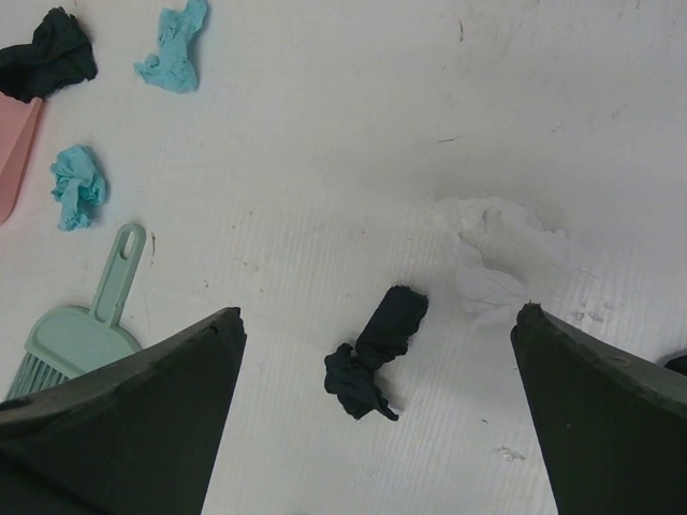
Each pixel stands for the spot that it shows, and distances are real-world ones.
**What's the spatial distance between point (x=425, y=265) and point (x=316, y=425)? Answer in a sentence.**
That's roughly 13.2cm.

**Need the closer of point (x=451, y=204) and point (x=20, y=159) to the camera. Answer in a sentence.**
Point (x=451, y=204) is closer.

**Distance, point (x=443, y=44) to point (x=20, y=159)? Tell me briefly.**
roughly 35.0cm

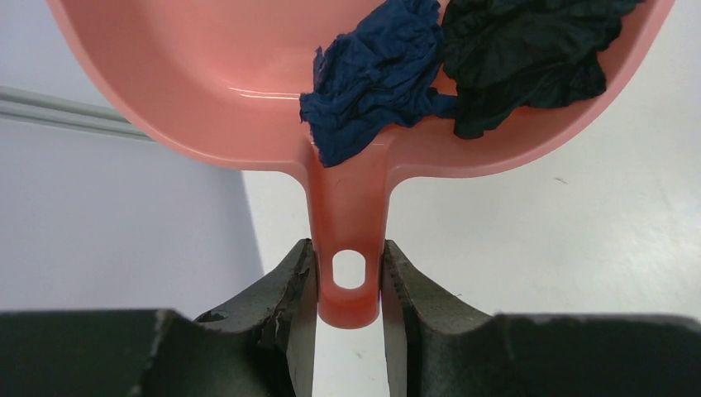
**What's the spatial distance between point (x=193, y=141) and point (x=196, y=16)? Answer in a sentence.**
That's roughly 3.8cm.

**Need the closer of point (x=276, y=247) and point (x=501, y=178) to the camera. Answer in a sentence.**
Point (x=501, y=178) is closer.

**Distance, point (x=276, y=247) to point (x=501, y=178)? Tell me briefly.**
roughly 39.8cm

